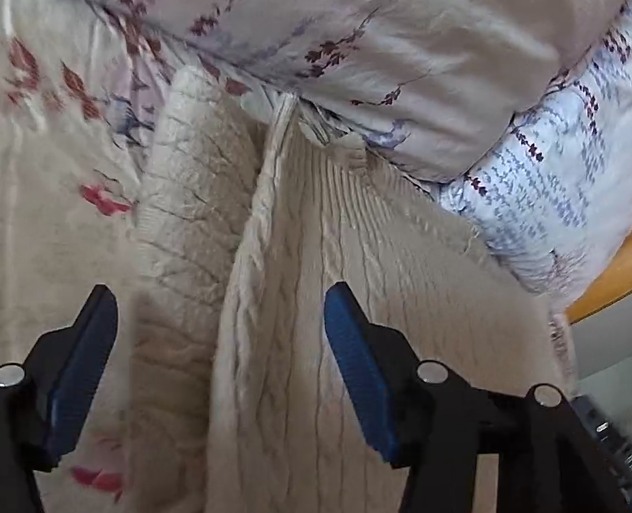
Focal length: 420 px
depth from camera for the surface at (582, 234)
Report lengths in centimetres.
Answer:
The estimated depth of the surface at (582, 234) from the camera is 43.6 cm.
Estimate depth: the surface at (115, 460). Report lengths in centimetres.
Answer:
The surface at (115, 460) lies at roughly 10.7 cm from the camera.
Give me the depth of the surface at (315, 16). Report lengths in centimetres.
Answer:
The distance from the camera to the surface at (315, 16) comes out to 17.5 cm.
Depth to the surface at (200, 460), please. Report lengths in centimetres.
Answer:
The z-distance from the camera to the surface at (200, 460) is 12.0 cm.
